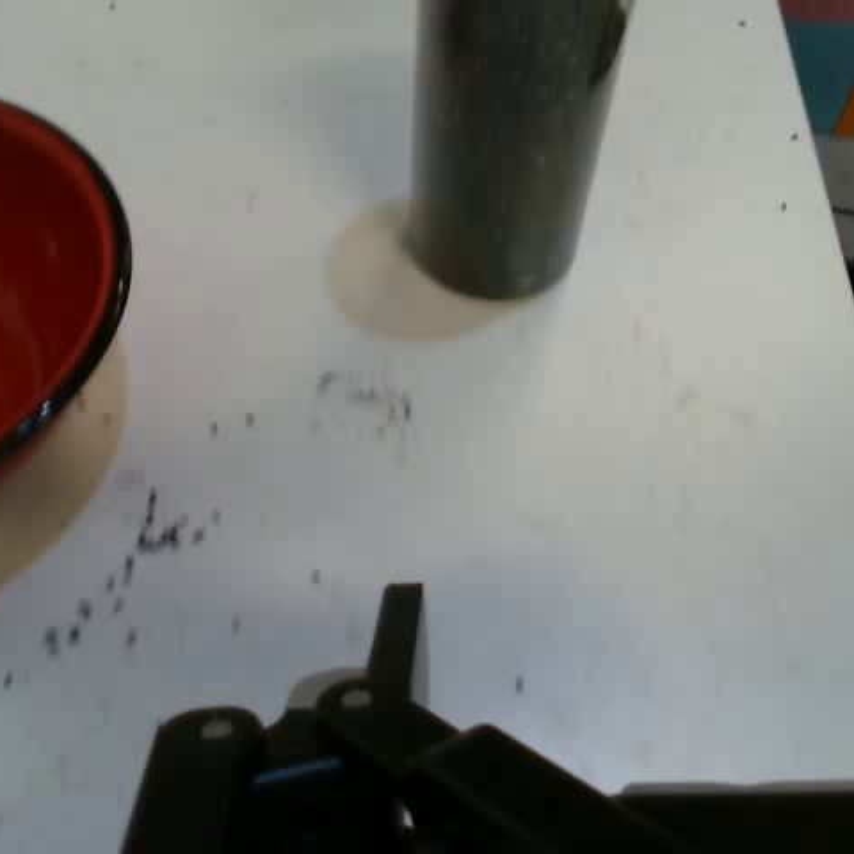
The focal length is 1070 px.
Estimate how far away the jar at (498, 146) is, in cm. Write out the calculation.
Real size ≈ 6.0 cm
Edges: (413, 140), (597, 153)
Size in the image = √((597 - 413)² + (153 - 140)²) = 184 px
Distance from the camera = focal length × real size / size in the image = 1070 × 6.0 / 184 = 34.9 cm
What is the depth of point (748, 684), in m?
0.33
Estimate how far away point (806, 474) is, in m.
0.36
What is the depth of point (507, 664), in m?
0.33
